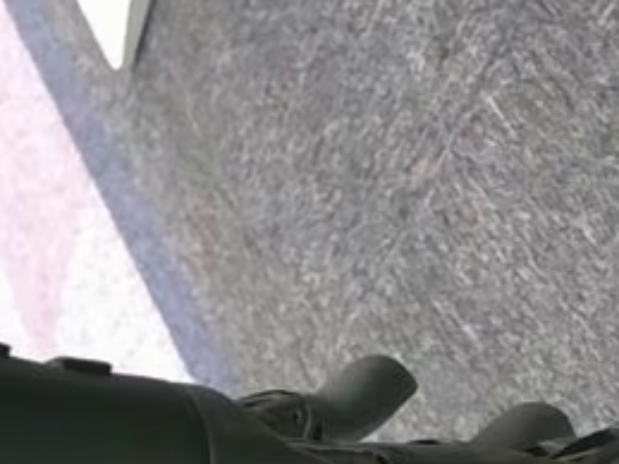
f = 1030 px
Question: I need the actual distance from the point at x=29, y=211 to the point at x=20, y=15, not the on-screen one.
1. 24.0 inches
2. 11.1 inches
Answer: 2

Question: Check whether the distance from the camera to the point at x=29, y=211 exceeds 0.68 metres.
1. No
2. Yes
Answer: 2

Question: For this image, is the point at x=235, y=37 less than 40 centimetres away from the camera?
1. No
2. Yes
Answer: 1

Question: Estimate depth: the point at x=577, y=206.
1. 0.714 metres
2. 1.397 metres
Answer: 1

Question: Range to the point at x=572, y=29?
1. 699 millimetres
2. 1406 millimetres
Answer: 1

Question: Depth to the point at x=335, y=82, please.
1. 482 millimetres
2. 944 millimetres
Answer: 2

